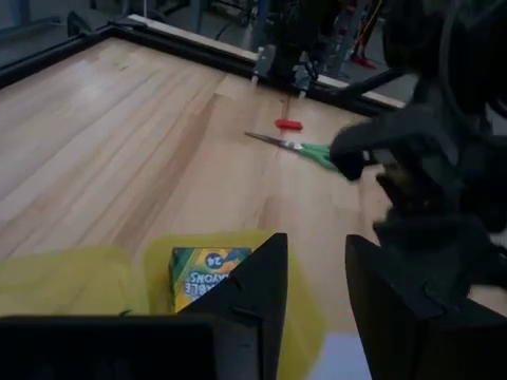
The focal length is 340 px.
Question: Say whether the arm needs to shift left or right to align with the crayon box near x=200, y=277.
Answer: Left

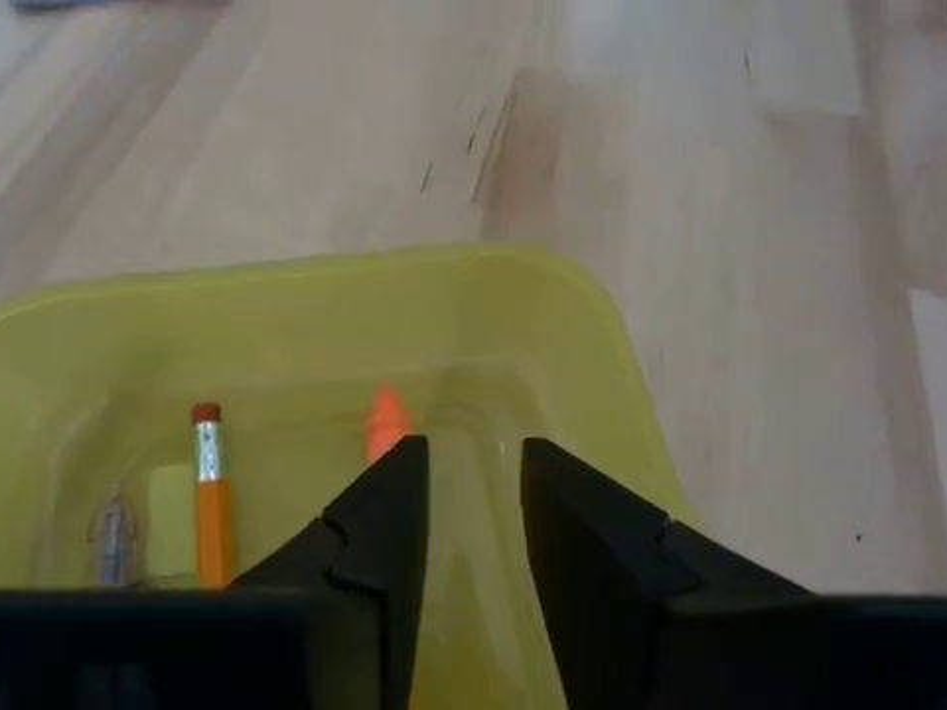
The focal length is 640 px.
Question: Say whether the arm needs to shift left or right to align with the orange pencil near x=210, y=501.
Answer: Left

